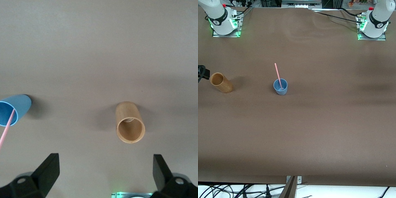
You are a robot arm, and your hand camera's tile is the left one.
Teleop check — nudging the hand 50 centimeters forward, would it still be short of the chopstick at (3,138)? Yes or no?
No.

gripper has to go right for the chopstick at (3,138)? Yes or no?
No.

